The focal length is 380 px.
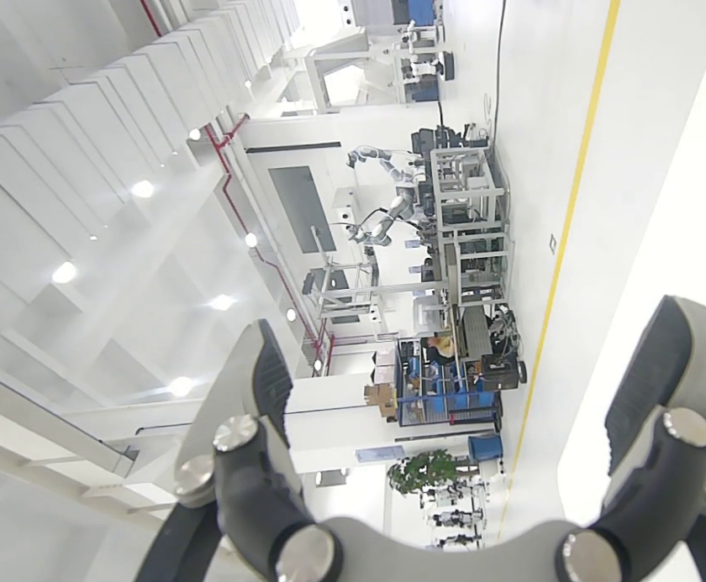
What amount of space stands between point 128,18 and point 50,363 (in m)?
4.176

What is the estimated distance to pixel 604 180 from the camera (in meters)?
1.765

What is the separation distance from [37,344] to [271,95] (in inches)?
200.49

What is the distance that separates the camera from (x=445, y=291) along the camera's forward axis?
4.734m

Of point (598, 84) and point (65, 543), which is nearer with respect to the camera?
point (598, 84)

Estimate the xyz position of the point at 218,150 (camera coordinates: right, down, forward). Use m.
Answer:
(-1.975, -2.238, 6.803)

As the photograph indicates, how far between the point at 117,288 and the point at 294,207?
10.891 feet

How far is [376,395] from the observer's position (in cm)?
586.2

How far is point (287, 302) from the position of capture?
8307 millimetres

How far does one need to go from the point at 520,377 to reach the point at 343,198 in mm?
4652

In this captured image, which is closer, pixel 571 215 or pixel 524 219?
pixel 571 215

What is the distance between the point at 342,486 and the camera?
24.421ft

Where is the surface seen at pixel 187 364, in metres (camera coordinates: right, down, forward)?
(-2.359, 1.139, 6.642)

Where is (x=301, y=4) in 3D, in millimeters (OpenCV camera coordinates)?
(-718, -4799, 6787)

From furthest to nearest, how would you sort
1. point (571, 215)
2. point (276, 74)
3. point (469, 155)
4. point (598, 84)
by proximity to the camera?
point (276, 74)
point (469, 155)
point (571, 215)
point (598, 84)

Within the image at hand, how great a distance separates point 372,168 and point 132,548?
647.2 centimetres

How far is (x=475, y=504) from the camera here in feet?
20.594

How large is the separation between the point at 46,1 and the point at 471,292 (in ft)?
17.726

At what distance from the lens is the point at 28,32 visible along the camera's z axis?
4675mm

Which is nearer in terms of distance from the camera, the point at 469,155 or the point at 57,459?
the point at 469,155

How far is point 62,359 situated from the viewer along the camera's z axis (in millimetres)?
4873

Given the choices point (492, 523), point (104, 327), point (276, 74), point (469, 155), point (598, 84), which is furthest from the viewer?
point (276, 74)

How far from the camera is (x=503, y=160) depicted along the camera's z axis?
158.39 inches
